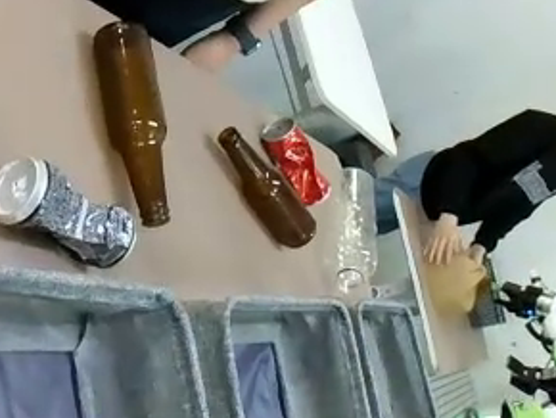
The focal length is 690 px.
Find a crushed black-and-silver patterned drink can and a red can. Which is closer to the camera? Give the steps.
Crushed black-and-silver patterned drink can: at (31, 194), depth ≈ 44.5 cm
Red can: at (282, 140), depth ≈ 92.9 cm
Depths: 44.5 < 92.9
Answer: crushed black-and-silver patterned drink can
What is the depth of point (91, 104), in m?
0.610
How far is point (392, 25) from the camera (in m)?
3.321
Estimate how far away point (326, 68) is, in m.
1.454
